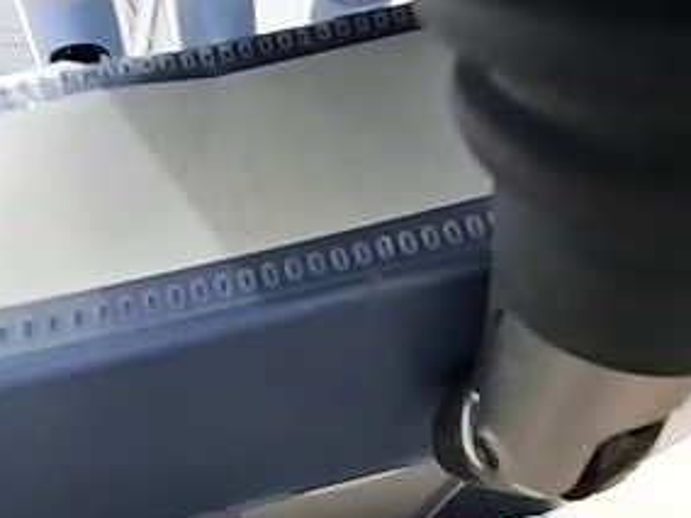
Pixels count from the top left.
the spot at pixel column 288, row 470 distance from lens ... 12.1 centimeters.
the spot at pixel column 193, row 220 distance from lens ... 9.7 centimeters.
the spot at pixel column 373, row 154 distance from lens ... 10.5 centimeters.
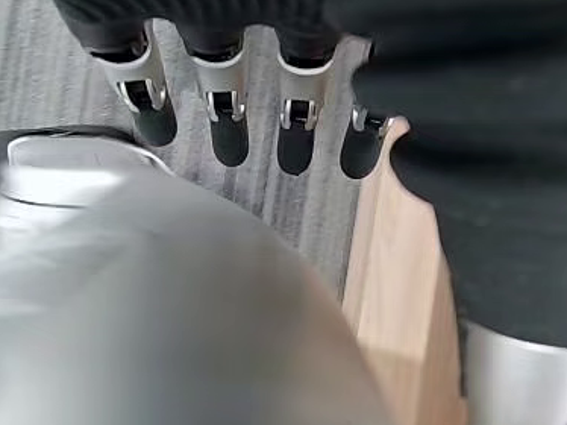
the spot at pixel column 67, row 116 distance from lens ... 61.9 centimeters.
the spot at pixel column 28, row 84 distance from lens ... 61.1 centimeters.
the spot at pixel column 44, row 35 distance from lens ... 62.3 centimeters.
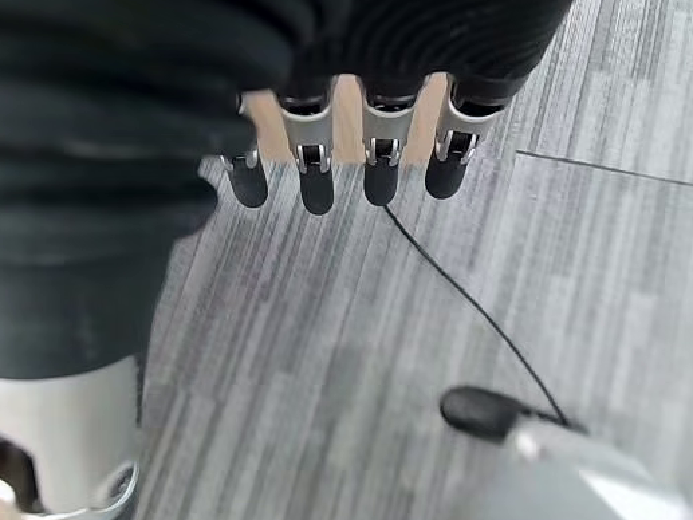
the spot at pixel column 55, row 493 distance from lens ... 6.7 centimeters.
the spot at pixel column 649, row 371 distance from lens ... 59.2 centimeters.
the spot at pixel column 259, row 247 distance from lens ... 65.4 centimeters.
